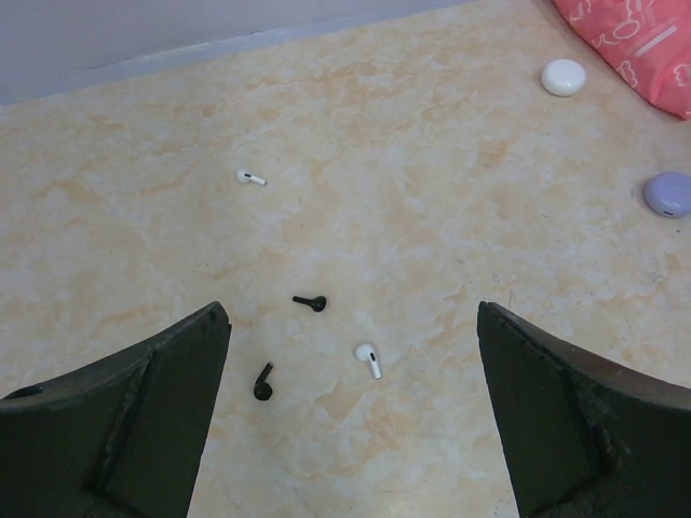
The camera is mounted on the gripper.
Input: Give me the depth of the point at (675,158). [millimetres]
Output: about 459 millimetres
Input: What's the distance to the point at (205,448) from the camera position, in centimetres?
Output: about 35.2 centimetres
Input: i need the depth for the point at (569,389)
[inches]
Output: about 3.4 inches
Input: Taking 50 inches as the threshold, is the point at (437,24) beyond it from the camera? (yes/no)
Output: no
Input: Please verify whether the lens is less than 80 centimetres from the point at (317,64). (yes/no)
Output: yes
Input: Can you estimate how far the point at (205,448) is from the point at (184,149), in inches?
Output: about 12.8 inches
